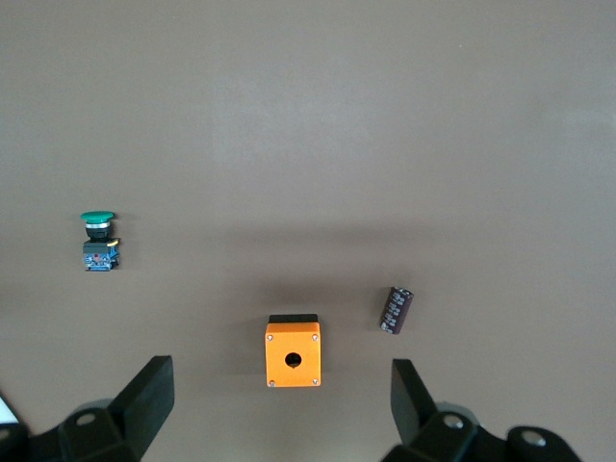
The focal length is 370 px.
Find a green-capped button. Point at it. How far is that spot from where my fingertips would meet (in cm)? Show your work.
Where the fingertips would meet: pixel (285, 368), depth ≈ 16.4 cm
Green-capped button: pixel (97, 217), depth ≈ 48.8 cm
Ahead = object depth − fingertip depth = 48.8 − 16.4 = 32.4 cm
Right of the fingertips ≈ -27.0 cm
Down from the fingertips ≈ -8.0 cm
Total distance = √(ahead² + right² + down²) = √(32.4² + (-27.0)² + (-8.0)²) = 42.9 cm
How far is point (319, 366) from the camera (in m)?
0.497
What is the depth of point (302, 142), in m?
0.501
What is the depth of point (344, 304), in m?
0.545
